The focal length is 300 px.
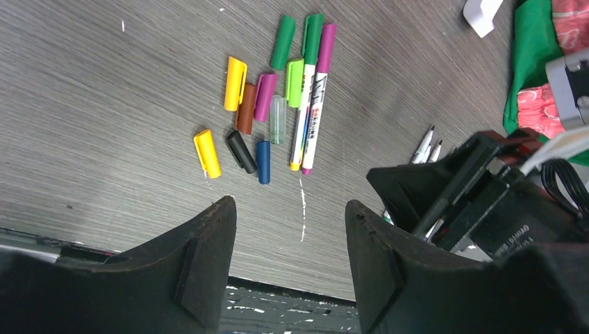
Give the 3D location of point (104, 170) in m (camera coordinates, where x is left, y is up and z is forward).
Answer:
(0.146, -0.001, 0.229)

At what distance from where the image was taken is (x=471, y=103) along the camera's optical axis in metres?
0.390

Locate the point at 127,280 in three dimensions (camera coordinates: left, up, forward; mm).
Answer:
(29, -20, 52)

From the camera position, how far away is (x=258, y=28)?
0.241 metres

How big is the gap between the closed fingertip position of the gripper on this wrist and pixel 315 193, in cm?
18.2

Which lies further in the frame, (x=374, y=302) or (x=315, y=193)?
(x=315, y=193)

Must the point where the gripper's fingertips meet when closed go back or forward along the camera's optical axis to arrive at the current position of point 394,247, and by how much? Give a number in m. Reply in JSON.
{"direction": "back", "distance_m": 0.065}

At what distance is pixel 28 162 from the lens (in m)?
0.206

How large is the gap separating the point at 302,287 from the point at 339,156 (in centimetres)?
17.2

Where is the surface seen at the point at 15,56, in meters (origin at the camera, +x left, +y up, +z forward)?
(0.173, 0.069, 0.184)

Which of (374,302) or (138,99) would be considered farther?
(138,99)

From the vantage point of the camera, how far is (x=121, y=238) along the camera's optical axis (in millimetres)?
254

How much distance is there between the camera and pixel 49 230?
0.227 m

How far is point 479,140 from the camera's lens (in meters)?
0.181

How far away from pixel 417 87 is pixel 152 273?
1.127 ft

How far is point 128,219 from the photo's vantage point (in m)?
0.250

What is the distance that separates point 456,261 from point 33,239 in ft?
0.930

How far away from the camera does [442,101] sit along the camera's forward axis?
0.365 metres

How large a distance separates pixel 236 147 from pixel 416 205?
15.6 cm

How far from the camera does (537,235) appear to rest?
0.576 ft

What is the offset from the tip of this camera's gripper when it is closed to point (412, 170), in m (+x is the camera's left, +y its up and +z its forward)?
(-0.097, 0.017, 0.091)

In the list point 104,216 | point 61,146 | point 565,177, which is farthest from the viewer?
point 104,216

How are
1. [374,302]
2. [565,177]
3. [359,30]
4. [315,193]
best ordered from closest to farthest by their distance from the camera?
1. [374,302]
2. [565,177]
3. [359,30]
4. [315,193]

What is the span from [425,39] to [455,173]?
0.622ft

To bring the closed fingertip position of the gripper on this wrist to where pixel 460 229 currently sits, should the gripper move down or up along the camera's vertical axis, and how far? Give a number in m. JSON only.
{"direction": "down", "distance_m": 0.023}

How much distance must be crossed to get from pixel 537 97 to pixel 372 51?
10.49 inches

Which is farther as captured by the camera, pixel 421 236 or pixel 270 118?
pixel 270 118
